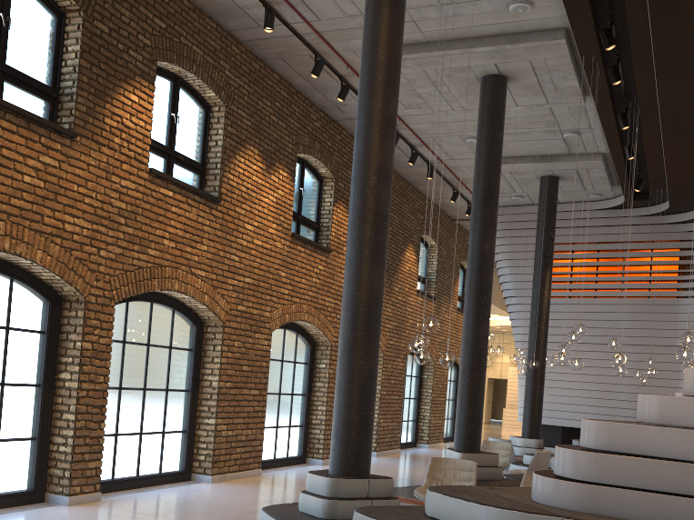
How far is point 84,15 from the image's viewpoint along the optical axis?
8.60 m

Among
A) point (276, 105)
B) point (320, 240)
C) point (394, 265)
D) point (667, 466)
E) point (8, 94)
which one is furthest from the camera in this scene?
point (394, 265)

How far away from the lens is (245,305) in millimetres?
11660

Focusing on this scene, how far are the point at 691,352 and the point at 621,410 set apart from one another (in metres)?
10.5

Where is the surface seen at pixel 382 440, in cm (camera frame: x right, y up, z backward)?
(78, -392, -1717)

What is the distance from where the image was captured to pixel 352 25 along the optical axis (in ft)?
35.6

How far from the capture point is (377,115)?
291 inches

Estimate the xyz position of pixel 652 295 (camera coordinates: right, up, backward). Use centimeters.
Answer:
(675, -81, -1798)

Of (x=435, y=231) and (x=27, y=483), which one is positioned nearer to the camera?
(x=27, y=483)

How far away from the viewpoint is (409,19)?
10551 millimetres

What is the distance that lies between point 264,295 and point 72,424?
4378 millimetres

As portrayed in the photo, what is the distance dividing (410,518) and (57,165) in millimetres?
5354

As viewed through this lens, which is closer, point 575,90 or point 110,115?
point 110,115

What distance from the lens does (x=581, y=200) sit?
19.0 meters

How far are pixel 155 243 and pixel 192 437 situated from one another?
2.93 m

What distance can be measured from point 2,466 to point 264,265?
531cm

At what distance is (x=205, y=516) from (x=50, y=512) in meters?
1.56

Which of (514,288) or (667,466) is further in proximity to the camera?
(514,288)

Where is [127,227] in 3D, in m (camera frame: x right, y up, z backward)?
(-2.50, 0.36, -9.19)

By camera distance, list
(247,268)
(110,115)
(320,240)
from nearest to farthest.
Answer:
(110,115)
(247,268)
(320,240)

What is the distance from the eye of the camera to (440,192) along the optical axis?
19173 millimetres

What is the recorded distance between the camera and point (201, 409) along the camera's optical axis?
11.0 m

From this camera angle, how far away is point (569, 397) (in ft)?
61.6
